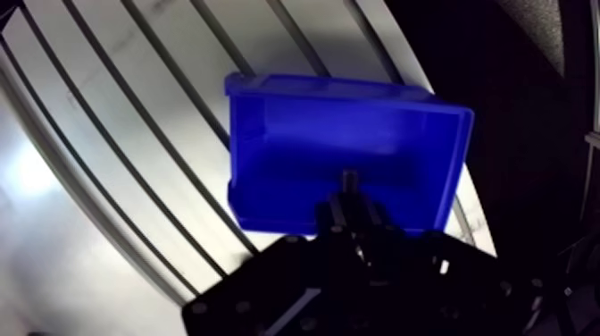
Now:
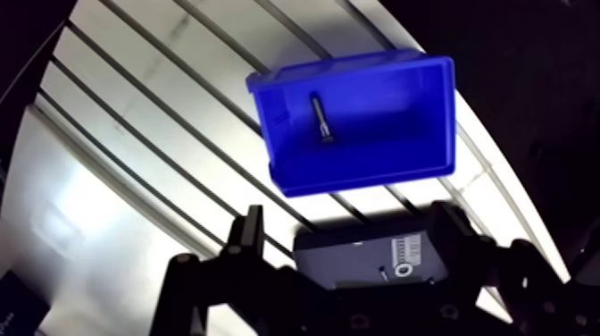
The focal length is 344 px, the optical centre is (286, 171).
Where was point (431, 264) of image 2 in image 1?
hidden
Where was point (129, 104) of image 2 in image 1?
[89, 76]
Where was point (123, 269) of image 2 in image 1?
[49, 256]
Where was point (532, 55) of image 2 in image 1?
[517, 120]
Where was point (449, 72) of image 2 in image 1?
[466, 126]
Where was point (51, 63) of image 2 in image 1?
[19, 10]
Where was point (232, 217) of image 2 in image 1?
[175, 230]
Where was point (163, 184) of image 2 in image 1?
[107, 175]
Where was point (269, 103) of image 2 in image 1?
[245, 112]
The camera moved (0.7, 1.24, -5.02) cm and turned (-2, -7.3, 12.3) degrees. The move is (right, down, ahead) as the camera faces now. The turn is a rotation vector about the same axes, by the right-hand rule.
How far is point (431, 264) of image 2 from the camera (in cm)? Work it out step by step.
Match in image 1: hidden, so can't triangulate
Depth by eye ≈ 40.8 cm
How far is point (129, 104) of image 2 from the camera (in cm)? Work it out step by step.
Match in image 1: (89, 76)
Lens distortion: too large to triangulate
Depth by eye ≈ 34.5 cm
